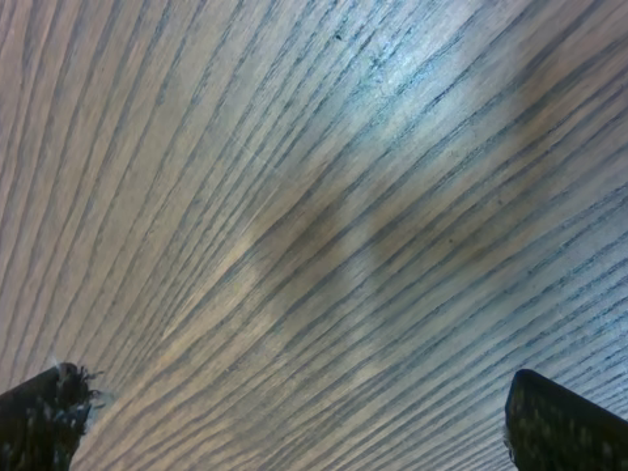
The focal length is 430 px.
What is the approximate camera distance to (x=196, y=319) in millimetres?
179

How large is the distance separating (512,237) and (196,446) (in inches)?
6.90

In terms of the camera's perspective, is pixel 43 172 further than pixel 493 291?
Yes

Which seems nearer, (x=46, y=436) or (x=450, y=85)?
(x=46, y=436)

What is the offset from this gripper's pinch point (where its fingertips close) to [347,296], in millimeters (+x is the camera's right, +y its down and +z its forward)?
(14, -13, 56)

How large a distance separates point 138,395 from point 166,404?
1.7cm

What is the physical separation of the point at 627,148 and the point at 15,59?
0.21 meters

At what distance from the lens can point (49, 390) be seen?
0.08 meters

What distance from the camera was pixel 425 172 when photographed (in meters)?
0.13

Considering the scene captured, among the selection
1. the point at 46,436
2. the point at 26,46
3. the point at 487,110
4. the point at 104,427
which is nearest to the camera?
the point at 46,436

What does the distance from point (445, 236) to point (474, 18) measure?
2.38 inches

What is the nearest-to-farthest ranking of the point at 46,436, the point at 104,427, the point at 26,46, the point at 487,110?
1. the point at 46,436
2. the point at 487,110
3. the point at 26,46
4. the point at 104,427

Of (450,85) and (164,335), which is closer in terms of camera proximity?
(450,85)

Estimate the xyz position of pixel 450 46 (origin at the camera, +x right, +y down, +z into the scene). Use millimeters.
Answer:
(37, -51, 114)

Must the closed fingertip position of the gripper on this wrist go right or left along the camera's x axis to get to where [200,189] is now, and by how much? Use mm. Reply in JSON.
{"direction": "left", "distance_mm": 39}

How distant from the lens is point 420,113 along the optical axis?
0.12 metres

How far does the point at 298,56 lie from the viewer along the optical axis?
0.13 meters

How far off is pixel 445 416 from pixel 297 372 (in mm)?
57

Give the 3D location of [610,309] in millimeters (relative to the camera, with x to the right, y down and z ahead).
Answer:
(85, 21, 123)

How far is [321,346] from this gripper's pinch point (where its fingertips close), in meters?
0.07

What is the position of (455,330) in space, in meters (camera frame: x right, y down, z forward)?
(0.047, 0.031, 0.141)

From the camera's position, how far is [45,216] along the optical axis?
0.622 feet

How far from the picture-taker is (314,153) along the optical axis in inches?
5.40

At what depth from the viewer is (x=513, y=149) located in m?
0.12

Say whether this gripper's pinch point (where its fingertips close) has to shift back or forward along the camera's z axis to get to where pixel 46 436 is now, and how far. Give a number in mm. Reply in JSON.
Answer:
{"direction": "back", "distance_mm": 19}

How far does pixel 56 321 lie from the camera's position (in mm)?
212

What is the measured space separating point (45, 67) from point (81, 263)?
0.276 feet
